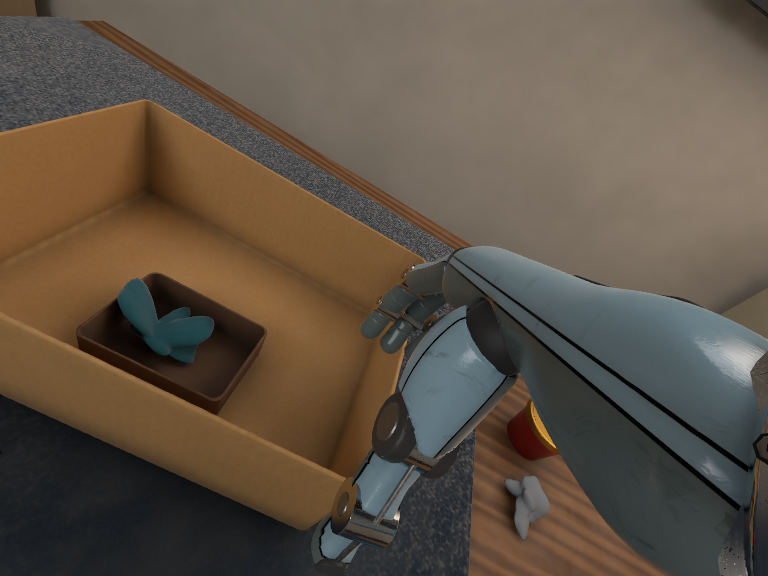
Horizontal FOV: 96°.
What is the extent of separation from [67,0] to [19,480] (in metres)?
1.870

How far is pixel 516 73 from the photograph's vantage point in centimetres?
111.0

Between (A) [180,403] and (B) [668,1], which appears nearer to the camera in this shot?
(A) [180,403]

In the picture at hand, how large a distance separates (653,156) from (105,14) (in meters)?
2.039

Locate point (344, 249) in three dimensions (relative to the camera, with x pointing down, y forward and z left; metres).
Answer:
(-0.054, 0.485, 0.055)

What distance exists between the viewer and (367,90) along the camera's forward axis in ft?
4.091

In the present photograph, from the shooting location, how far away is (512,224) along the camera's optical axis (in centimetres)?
140.4

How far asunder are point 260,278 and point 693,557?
50.1 cm

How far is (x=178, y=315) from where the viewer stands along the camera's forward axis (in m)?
0.379

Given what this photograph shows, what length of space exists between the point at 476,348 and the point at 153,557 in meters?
0.329

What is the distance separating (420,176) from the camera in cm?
138.2

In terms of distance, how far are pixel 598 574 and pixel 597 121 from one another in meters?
1.212

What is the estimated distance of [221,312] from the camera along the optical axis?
1.290ft

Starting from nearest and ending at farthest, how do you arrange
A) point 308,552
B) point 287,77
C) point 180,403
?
point 180,403 < point 308,552 < point 287,77

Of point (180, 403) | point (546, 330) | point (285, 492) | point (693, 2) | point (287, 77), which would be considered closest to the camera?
point (546, 330)

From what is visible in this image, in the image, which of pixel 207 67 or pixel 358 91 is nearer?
pixel 358 91

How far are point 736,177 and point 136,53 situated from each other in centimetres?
172.9

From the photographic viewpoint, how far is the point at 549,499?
0.484 metres

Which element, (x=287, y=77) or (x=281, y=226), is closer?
(x=281, y=226)

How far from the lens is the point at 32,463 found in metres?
0.275

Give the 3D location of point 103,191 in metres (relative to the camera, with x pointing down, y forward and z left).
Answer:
(-0.119, 0.431, 0.347)

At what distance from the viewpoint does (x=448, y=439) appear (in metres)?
0.110

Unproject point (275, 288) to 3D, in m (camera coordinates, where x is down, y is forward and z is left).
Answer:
(0.001, 0.497, 0.155)
